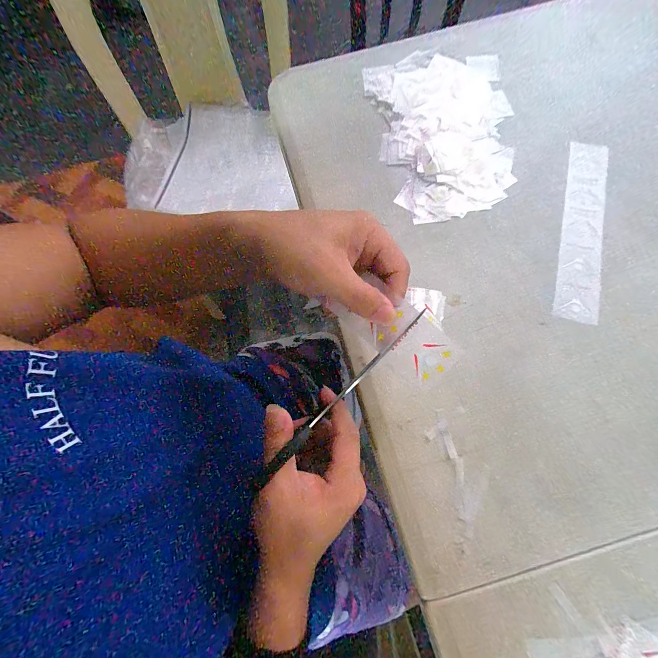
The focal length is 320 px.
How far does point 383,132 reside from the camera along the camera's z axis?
1.270ft

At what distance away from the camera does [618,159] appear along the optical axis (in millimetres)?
367

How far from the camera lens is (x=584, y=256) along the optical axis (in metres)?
0.331

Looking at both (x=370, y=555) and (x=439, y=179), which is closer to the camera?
(x=439, y=179)

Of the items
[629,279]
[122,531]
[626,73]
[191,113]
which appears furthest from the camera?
[191,113]

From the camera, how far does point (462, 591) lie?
0.821ft

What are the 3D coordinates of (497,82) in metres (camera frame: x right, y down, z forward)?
(0.216, -0.316, 0.409)

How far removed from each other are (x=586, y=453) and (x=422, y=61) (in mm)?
484

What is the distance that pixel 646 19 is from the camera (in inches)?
16.81

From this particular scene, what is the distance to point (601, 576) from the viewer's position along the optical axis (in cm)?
24.9

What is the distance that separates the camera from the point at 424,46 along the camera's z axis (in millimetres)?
426

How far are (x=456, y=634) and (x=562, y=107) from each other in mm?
562

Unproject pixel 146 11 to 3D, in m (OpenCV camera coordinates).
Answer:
(-0.220, -0.382, 0.384)

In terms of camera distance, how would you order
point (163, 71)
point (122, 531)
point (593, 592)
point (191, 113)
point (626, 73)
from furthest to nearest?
point (191, 113)
point (163, 71)
point (626, 73)
point (593, 592)
point (122, 531)

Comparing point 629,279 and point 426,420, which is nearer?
point 426,420

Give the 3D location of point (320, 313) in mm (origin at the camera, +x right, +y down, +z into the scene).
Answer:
(-7, -12, 257)

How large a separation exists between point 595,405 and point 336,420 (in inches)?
9.16

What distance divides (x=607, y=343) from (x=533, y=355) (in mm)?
69

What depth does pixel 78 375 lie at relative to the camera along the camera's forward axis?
0.665ft

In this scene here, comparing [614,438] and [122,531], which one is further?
[614,438]

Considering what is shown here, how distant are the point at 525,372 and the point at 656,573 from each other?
17.3cm

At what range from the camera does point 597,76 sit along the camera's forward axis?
0.403 metres

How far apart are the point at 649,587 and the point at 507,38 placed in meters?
0.615
